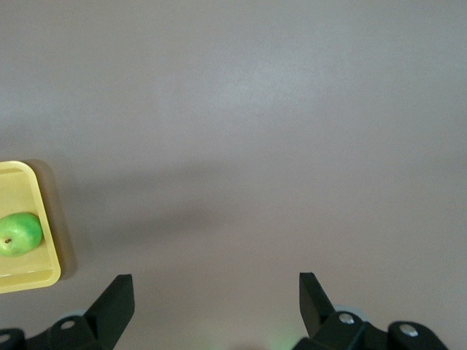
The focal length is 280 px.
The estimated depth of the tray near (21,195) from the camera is 562 millimetres.
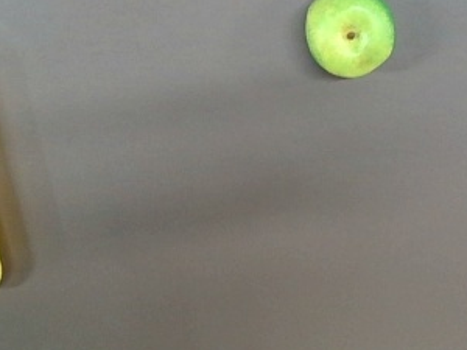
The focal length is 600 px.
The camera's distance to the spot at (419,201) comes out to 591 millimetres.
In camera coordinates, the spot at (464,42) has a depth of 536 millimetres.
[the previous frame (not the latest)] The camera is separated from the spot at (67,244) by 589 millimetres.
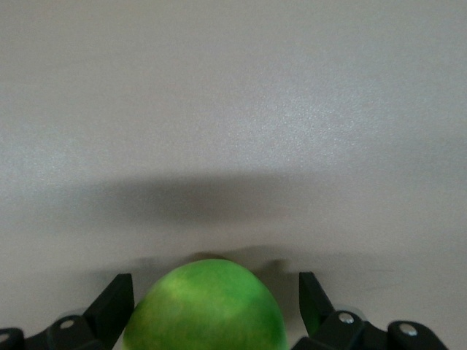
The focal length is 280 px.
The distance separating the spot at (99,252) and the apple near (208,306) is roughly 92 millimetres.
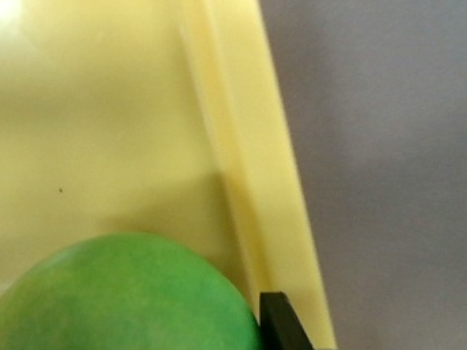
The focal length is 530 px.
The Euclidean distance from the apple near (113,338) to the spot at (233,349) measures 28 millimetres.
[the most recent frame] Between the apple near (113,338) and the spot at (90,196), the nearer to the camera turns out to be the apple near (113,338).
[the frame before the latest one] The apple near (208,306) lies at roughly 124 millimetres from the camera.
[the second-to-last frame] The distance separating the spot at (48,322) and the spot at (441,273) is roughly 247 millimetres.
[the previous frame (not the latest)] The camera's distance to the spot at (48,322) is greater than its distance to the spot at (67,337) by 86 millimetres.
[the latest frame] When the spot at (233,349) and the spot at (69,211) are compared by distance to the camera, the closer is the spot at (233,349).
